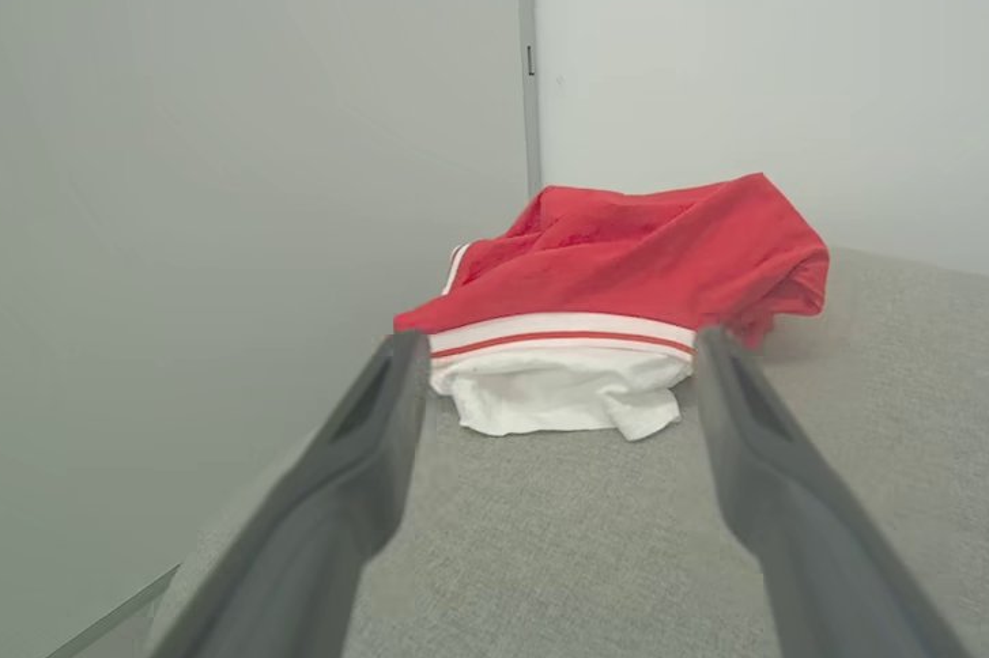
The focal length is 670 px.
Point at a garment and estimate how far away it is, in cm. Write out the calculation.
Location: (623, 283)
Endpoints: (456, 410), (777, 189)
Size in the image = sqrt((777 - 456)**2 + (410 - 189)**2) = 390 px
Physical size ~ 20.7 cm
Distance = focal length * physical size / size in the image = 670 * 20.7 / 390 = 35.6 cm
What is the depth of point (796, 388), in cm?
35.3
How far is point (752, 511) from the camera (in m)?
0.08
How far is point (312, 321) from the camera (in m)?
0.66
